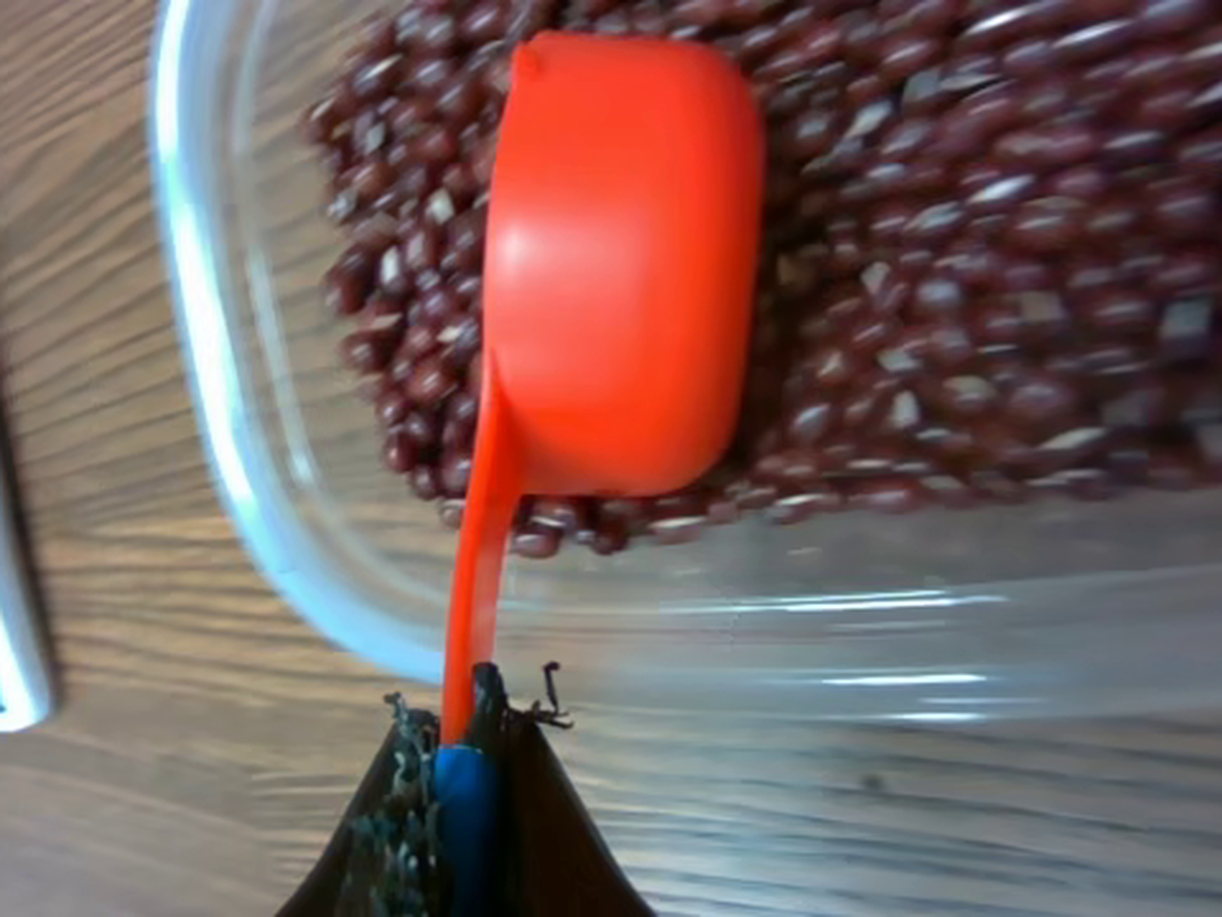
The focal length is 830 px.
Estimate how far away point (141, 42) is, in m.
0.225
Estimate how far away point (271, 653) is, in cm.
22.7
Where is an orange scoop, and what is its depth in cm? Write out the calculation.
Pixel: (630, 143)
Endpoints: (482, 384), (735, 409)
Apparent size = sqrt((735 - 482)^2 + (409 - 384)^2) = 254 px
True size ≈ 3.3 cm
Depth = focal length * true size / apparent size = 830 * 3.3 / 254 = 10.8 cm
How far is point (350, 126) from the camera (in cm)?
13.5
